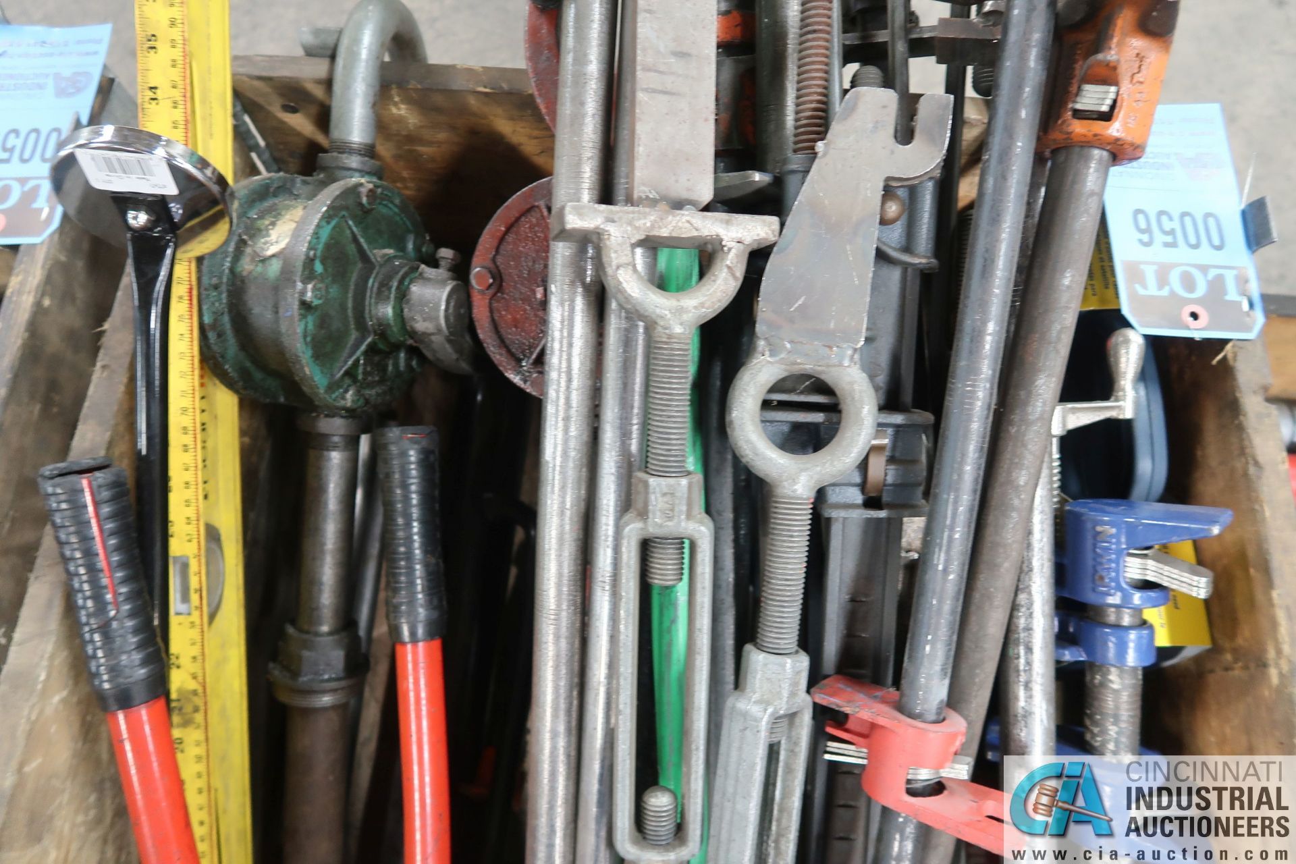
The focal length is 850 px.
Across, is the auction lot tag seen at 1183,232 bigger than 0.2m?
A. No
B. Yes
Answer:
A.
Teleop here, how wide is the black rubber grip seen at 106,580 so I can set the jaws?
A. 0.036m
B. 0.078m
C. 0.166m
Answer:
A.
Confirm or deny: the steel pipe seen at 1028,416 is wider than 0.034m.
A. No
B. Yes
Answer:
A.
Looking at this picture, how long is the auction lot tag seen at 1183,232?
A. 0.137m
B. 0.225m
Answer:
A.
